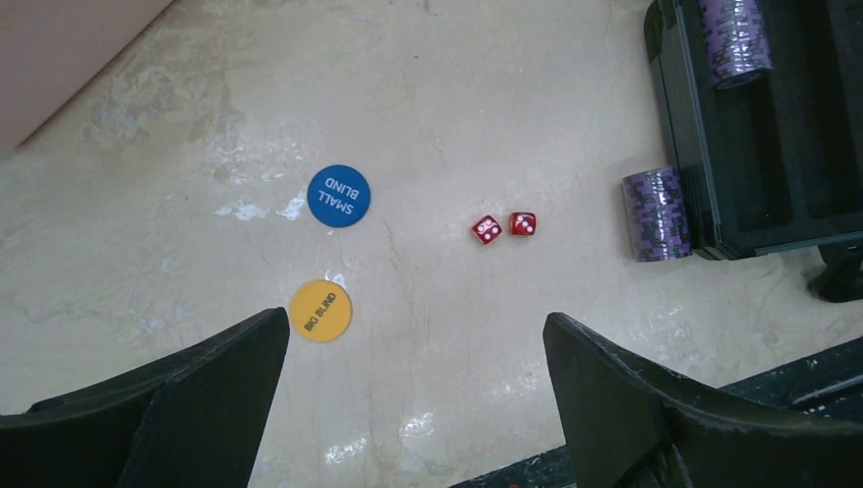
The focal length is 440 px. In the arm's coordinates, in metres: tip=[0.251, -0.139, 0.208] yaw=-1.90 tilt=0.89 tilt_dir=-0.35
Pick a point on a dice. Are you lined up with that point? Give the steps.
Dice: pixel (524, 224)
Where the gripper would land if lowered straight down: (418, 291)
Gap right in the image ≈ 0.081 m
Gap up in the image ≈ 0.052 m
Image right, in the arm's axes = (cos(yaw), sin(yaw)) = (cos(-1.90), sin(-1.90)) = (-0.323, -0.946)
Image up, in the arm's axes = (-sin(yaw), cos(yaw)) = (0.946, -0.323)
Move = gap right * image right + gap up * image up = 0.081 * (-0.323, -0.946) + 0.052 * (0.946, -0.323) = (0.023, -0.093) m
Goal = tip + move = (0.251, -0.139) + (0.023, -0.093) = (0.274, -0.232) m
Length of the move = sqrt(0.023^2 + (-0.093)^2) = 0.096 m
Lined up (within 0.02 m)? 0.096 >= 0.02, so no
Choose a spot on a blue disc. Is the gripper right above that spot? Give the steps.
Blue disc: pixel (338, 194)
Where the gripper would land if lowered straight down: (418, 291)
Gap right in the image ≈ -0.063 m
Gap up in the image ≈ 0.075 m
Image right, in the arm's axes = (cos(yaw), sin(yaw)) = (cos(-1.90), sin(-1.90)) = (-0.323, -0.946)
Image up, in the arm's axes = (-sin(yaw), cos(yaw)) = (0.946, -0.323)
Move = gap right * image right + gap up * image up = -0.063 * (-0.323, -0.946) + 0.075 * (0.946, -0.323) = (0.091, 0.035) m
Goal = tip + move = (0.251, -0.139) + (0.091, 0.035) = (0.342, -0.104) m
Length of the move = sqrt(0.091^2 + 0.035^2) = 0.097 m
Lined up (within 0.02 m)? 0.097 >= 0.02, so no
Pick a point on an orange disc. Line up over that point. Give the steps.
Orange disc: pixel (319, 309)
Where the gripper would land if lowered straight down: (418, 291)
Gap right in the image ≈ -0.076 m
Gap up in the image ≈ -0.014 m
Image right, in the arm's axes = (cos(yaw), sin(yaw)) = (cos(-1.90), sin(-1.90)) = (-0.323, -0.946)
Image up, in the arm's axes = (-sin(yaw), cos(yaw)) = (0.946, -0.323)
Move = gap right * image right + gap up * image up = -0.076 * (-0.323, -0.946) + (-0.014) * (0.946, -0.323) = (0.011, 0.076) m
Goal = tip + move = (0.251, -0.139) + (0.011, 0.076) = (0.262, -0.063) m
Length of the move = sqrt(0.011^2 + 0.076^2) = 0.077 m
Lined up to begin with (within 0.02 m)? 0.077 >= 0.02, so no
